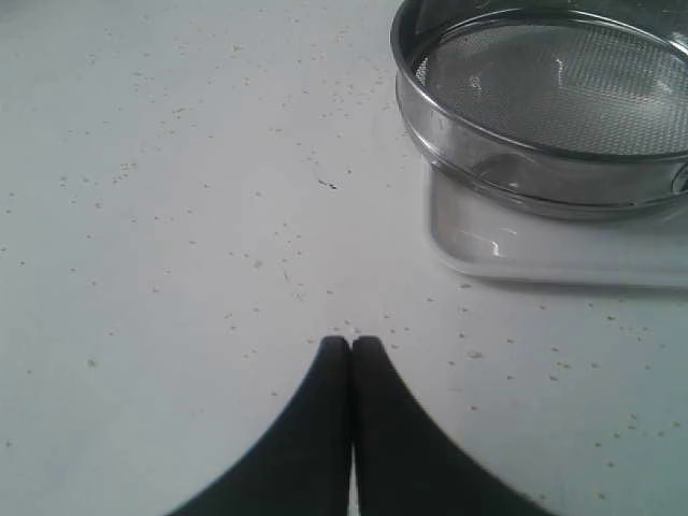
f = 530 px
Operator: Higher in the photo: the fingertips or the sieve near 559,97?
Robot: the sieve near 559,97
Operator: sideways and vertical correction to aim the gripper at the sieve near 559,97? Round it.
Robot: right: 13 centimeters, up: 4 centimeters
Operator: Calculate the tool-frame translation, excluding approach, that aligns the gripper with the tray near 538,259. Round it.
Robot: right: 10 centimeters, down: 4 centimeters
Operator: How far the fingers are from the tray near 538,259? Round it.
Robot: about 18 centimeters
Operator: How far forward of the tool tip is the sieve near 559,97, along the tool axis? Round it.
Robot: about 24 centimeters
